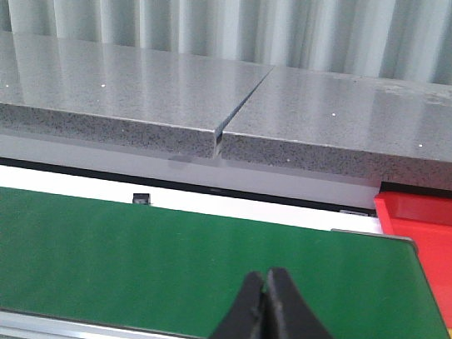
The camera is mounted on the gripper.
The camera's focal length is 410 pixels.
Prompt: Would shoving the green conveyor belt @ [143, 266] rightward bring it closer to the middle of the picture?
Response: Yes

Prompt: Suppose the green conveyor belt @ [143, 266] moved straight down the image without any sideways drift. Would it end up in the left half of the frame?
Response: Yes

